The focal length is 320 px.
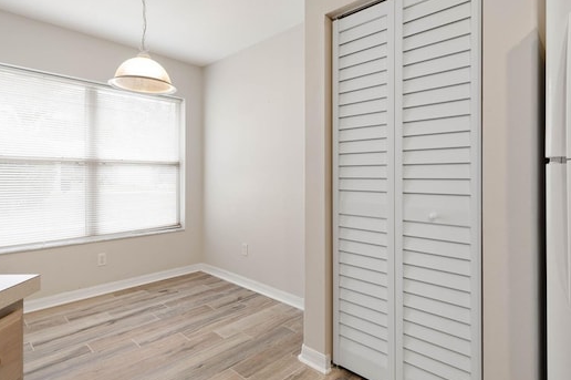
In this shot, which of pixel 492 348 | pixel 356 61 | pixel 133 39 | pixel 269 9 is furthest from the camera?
pixel 133 39

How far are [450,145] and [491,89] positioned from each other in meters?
0.29

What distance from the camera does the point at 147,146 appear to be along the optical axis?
147 inches

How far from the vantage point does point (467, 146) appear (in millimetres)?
1529

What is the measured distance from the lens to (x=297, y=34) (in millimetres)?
3016

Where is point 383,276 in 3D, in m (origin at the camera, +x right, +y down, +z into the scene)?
(0.55, 0.48, 1.85)

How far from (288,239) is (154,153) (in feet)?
6.42

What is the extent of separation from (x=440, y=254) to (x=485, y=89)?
79 centimetres

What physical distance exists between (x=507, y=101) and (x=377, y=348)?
1.43 m

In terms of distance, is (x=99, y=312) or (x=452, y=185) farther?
(x=99, y=312)

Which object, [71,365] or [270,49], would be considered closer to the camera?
[71,365]

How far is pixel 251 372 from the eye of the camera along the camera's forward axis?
2.04m

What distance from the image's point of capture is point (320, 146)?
206 centimetres

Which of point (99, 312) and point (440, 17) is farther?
point (99, 312)

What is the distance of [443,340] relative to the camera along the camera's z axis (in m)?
1.63

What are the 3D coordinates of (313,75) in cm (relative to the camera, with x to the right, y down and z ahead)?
(18, -74, 208)

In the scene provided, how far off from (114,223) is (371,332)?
288 cm

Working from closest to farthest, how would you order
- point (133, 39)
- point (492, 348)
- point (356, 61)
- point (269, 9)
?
point (492, 348)
point (356, 61)
point (269, 9)
point (133, 39)

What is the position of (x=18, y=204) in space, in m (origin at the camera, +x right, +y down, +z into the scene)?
(-2.43, 0.13, 2.84)

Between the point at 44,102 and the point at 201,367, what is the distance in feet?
9.08

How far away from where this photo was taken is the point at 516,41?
136 cm

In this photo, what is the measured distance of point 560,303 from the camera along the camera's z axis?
116 cm

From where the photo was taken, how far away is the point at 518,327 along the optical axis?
1396 millimetres
